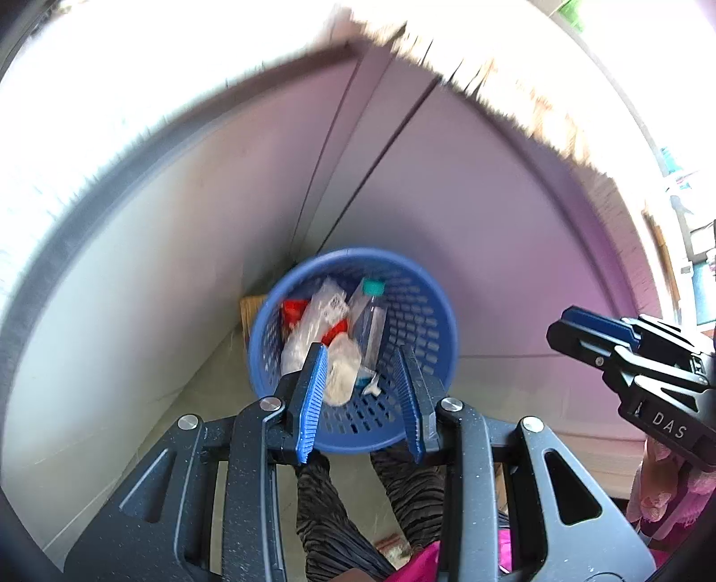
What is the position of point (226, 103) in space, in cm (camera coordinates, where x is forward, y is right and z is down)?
(9.4, -6.0, -8.1)

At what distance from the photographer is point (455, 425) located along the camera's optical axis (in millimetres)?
64

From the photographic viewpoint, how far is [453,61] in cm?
9.3

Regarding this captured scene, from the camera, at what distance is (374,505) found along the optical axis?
2.345 ft

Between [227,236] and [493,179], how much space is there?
0.252 m

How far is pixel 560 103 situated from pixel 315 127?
0.612 feet

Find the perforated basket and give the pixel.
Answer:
[430, 314]

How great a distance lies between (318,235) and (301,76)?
0.415 meters

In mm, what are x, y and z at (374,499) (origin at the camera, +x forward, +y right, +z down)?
(719, 50, 726)

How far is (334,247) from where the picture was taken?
536mm

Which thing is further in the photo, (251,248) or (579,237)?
(251,248)

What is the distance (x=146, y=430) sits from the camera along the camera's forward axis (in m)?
0.462

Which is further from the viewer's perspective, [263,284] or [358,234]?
[263,284]

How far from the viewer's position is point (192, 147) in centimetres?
10.2

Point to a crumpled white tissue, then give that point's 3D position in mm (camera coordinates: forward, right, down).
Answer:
(343, 376), at (405, -25, 141)

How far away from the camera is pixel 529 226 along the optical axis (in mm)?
228

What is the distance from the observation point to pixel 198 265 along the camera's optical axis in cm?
22.1

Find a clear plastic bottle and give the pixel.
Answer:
(372, 323)

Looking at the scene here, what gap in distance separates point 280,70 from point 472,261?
0.293 meters

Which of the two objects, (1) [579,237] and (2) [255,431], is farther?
(1) [579,237]
